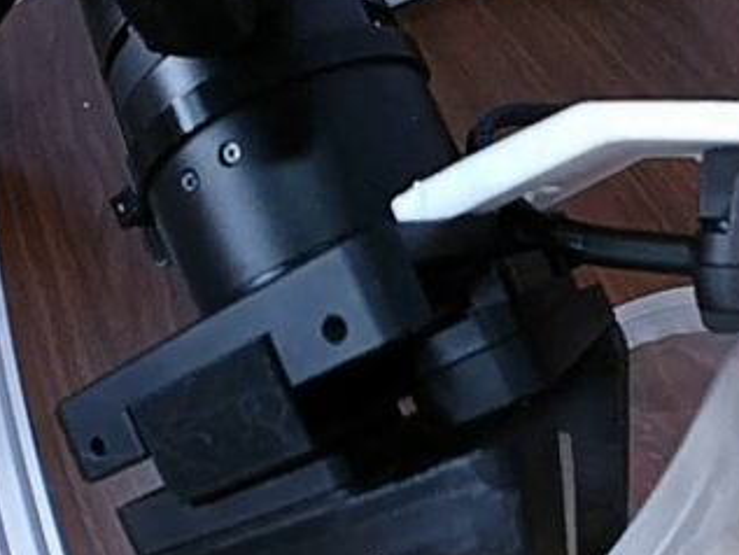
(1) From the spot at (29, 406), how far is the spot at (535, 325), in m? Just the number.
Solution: 0.432
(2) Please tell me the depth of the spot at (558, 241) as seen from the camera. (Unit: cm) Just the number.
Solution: 13.6
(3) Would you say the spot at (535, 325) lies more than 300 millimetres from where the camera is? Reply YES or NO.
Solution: NO
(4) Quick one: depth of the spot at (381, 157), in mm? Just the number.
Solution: 124
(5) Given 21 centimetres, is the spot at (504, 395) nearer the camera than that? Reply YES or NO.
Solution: YES
